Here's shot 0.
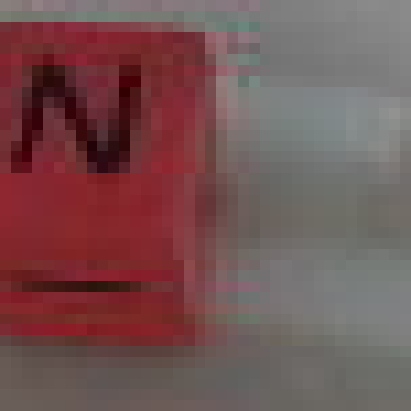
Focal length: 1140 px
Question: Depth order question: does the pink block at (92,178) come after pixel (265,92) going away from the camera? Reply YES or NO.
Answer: NO

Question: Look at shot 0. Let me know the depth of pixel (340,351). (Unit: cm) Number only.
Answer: 18.6

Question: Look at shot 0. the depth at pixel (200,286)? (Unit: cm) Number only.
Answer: 17.9

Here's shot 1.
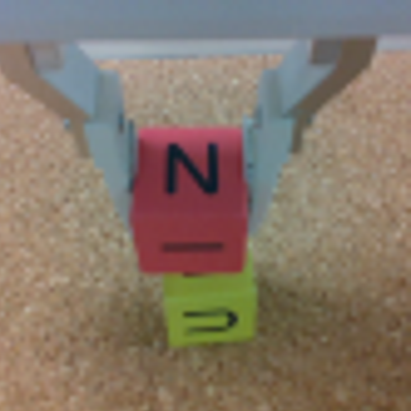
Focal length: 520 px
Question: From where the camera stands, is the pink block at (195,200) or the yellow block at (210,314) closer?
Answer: pink block

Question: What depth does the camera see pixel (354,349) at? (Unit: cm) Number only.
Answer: 21.1

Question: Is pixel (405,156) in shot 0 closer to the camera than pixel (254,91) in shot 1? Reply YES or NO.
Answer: YES

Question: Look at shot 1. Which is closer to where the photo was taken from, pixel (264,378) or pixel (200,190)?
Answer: pixel (200,190)

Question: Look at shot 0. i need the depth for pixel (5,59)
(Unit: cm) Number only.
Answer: 16.5

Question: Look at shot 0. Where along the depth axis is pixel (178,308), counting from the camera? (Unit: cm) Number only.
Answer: 17.2

